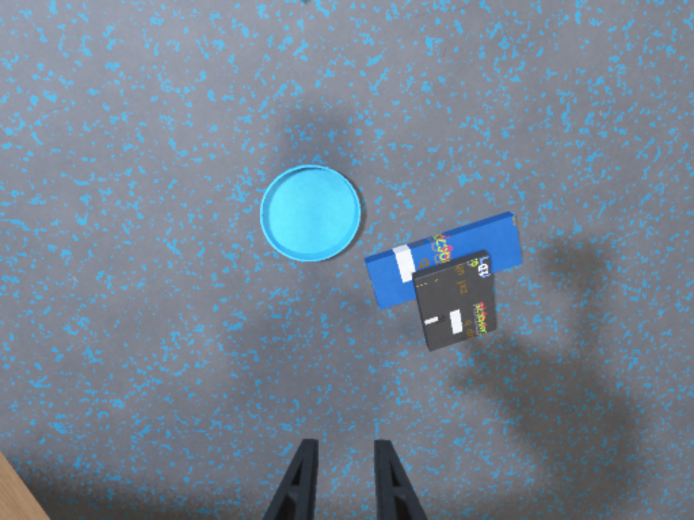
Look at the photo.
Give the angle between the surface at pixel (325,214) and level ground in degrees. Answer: 0
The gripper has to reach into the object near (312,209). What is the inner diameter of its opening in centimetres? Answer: 6.2
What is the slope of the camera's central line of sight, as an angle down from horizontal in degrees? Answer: 66
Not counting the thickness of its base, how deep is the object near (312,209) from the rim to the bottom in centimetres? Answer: 0.9
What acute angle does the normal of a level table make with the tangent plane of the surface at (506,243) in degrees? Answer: 90
